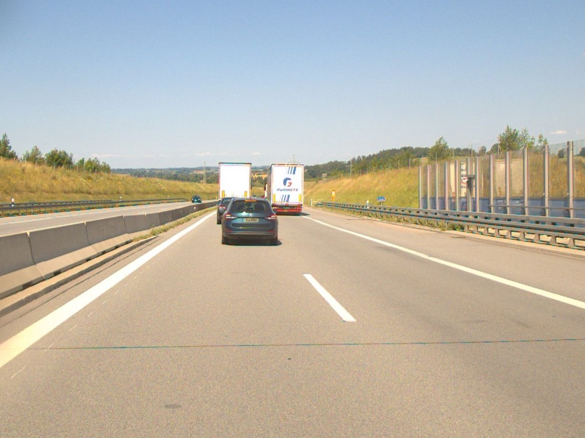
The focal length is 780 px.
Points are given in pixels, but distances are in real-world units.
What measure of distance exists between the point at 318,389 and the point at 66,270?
9304mm

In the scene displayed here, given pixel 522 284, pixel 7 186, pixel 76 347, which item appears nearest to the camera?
pixel 76 347

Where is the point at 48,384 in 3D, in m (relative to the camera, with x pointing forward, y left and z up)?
(6.23, 1.97, -1.28)

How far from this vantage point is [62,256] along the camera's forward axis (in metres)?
14.6

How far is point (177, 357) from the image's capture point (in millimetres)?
7304

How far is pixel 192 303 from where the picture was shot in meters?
10.9

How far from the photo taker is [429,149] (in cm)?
7895

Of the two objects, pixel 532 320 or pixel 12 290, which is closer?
pixel 532 320

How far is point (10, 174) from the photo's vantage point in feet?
242

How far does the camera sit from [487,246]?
24.8m

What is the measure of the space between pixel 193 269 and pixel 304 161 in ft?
149

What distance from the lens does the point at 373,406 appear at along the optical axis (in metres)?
5.79

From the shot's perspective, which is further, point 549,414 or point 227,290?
point 227,290

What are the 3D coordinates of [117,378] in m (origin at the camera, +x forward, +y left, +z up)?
(6.34, 1.43, -1.25)

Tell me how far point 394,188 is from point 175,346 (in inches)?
2464

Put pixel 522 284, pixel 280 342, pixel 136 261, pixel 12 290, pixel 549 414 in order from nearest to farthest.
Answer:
pixel 549 414, pixel 280 342, pixel 12 290, pixel 522 284, pixel 136 261

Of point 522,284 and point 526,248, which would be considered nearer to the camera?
point 522,284

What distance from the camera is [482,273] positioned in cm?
1623

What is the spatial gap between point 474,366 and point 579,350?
4.77ft

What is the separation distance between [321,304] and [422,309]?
144 centimetres

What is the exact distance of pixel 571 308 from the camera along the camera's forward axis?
1097 centimetres

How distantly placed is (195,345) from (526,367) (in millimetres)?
3176

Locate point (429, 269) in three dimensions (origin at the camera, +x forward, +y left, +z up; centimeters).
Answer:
(1697, -294, -103)
